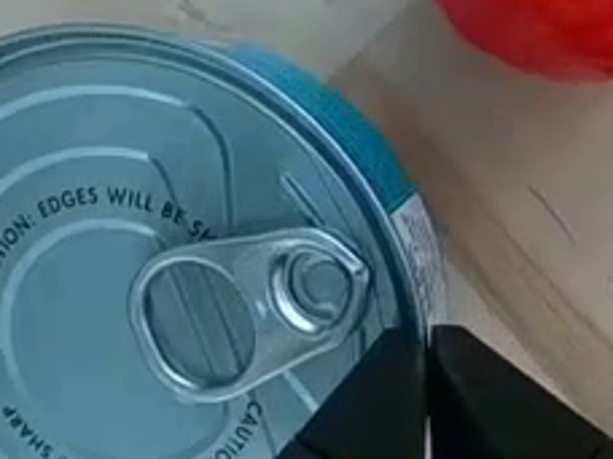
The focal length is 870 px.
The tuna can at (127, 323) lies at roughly 0.116 m from the camera.
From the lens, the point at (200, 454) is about 0.116 m away.
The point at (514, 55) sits 0.098 m from the camera.
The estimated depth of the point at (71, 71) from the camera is 0.111 m.
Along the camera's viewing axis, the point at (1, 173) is 0.116 m out.
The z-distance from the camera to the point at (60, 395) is 0.120 m.
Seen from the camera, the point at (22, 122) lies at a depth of 0.114 m.
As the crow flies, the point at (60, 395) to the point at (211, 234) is 0.031 m.
